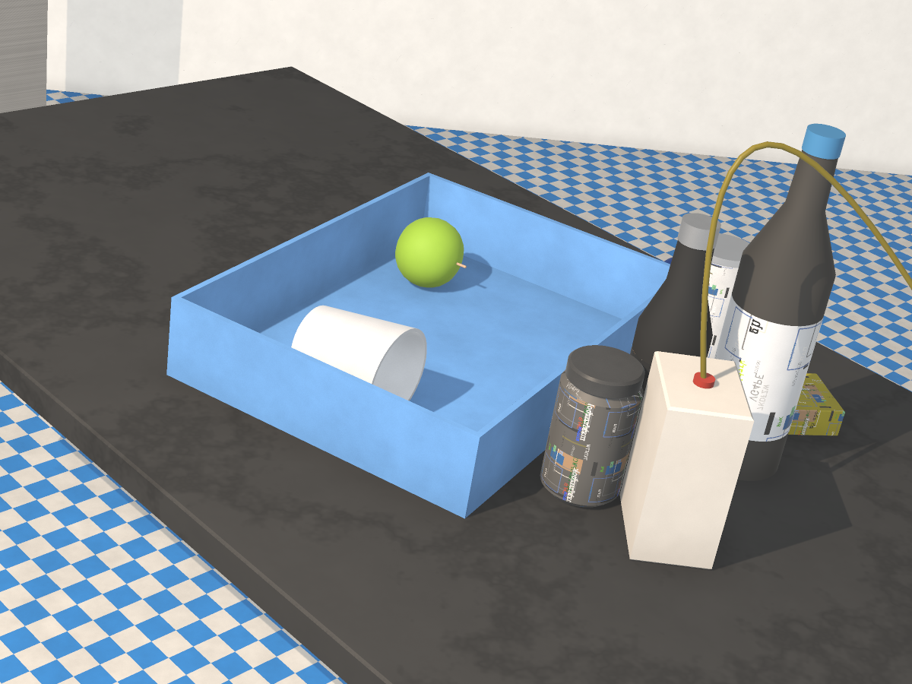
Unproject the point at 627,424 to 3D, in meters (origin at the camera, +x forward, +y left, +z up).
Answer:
(1.159, -0.132, -0.064)

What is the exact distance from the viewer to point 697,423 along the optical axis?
3.545 ft

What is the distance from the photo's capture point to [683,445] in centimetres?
109.0

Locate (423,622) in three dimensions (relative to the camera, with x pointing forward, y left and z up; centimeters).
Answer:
(104.3, 2.2, -19.5)

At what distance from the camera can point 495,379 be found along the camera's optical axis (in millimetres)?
1345

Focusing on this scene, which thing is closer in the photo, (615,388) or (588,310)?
(615,388)

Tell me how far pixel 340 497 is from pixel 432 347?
0.258 metres

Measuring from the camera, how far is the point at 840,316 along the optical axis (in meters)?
3.414

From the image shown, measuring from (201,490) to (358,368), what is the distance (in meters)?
0.162

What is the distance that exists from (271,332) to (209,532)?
0.987ft

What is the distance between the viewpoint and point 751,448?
1248mm

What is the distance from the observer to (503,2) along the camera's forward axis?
392.3cm

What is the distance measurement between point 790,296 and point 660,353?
4.79 inches

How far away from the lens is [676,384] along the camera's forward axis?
3.626ft

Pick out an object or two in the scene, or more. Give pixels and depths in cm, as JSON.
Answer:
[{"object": "jar", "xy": [593, 425], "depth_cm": 115.1}]

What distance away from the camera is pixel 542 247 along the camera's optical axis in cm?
150.6

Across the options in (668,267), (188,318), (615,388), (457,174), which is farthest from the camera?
(457,174)
